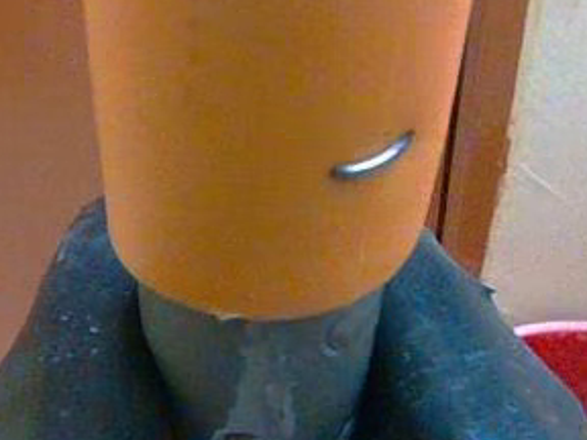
Please tell me the depth of the surface at (159, 343) as seen from the camera.
A) 4 centimeters
B) 7 centimeters
B
How far does the camera sit from the surface at (516, 27)?
A) 59 centimeters
B) 26 centimeters
C) 88 centimeters
D) 39 centimeters
A
I wonder if the surface at (473, 192) is further away from the camera than the surface at (321, 359).
A) Yes
B) No
A
the surface at (516, 245) further than 41 centimeters from cam
A) No
B) Yes
B
